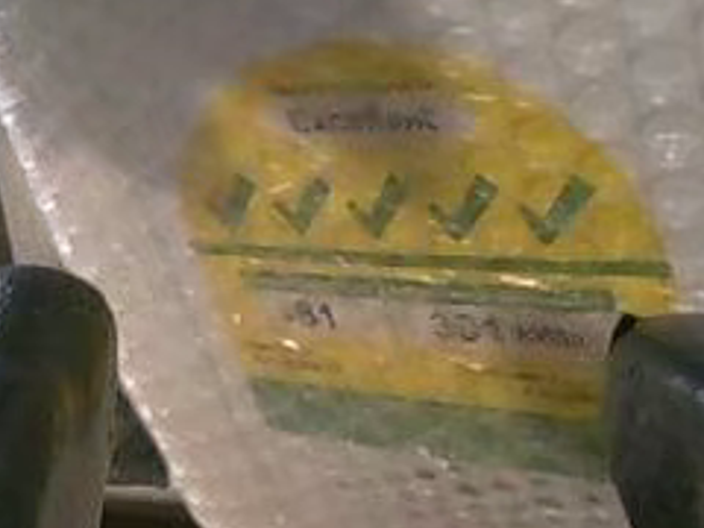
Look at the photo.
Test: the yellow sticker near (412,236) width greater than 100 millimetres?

no

